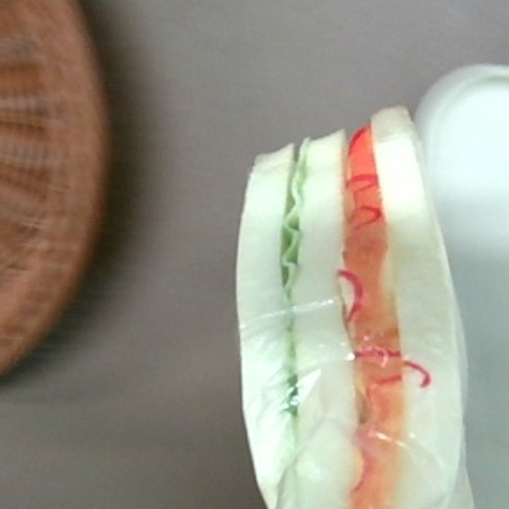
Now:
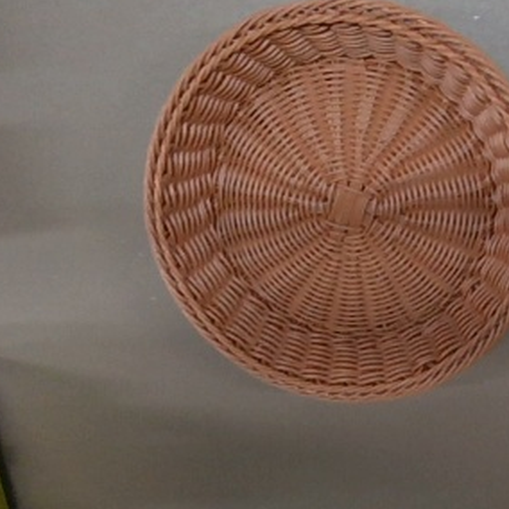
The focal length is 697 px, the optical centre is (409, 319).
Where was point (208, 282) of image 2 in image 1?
out of view
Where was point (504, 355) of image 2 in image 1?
[107, 365]
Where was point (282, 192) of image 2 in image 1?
out of view
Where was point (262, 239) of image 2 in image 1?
out of view
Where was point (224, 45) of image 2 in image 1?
out of view
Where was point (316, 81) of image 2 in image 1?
out of view
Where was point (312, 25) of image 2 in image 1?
out of view
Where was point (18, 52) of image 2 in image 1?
out of view
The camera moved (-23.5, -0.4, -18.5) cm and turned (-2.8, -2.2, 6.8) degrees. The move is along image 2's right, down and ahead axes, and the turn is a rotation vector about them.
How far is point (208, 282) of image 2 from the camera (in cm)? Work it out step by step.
Match in image 1: out of view, so can't triangulate
Depth by eye ≈ 54.3 cm
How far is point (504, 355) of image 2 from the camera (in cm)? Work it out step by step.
Match in image 1: (107, 365)
Lens distortion: small
Corrected for the turn = (107, 365) rotated by (2.8, 2.2, -6.8) degrees = (145, 364)
Disparity in x = 145 - 504 = -359 px
Pixels from centre = 145 - 409 = -264 px
Depth = (focal length * move right - pixels from centre * move ahead) / disparity = (697 * (-23.5) - (-264) * (-18.5)) / (-359) = (-16379.5 - 4884) / (-359) = -21263.5 / (-359) = 59.2 cm
